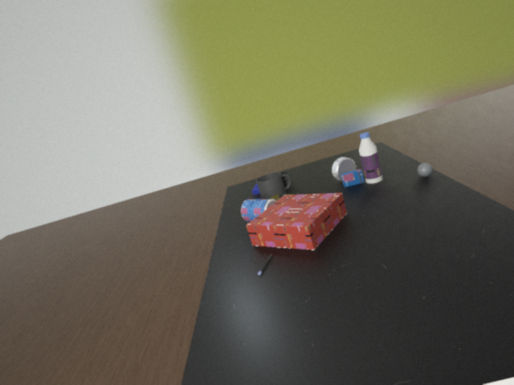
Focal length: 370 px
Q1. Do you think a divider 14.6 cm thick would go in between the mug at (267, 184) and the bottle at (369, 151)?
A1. Yes.

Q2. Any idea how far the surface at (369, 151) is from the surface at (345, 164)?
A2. Approximately 12.0 cm.

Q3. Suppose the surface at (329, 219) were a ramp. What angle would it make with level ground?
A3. Approximately 90°.

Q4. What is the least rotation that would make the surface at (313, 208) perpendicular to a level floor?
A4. Approximately 90°.

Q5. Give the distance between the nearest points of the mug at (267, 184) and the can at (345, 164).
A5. Approximately 15.7 cm.

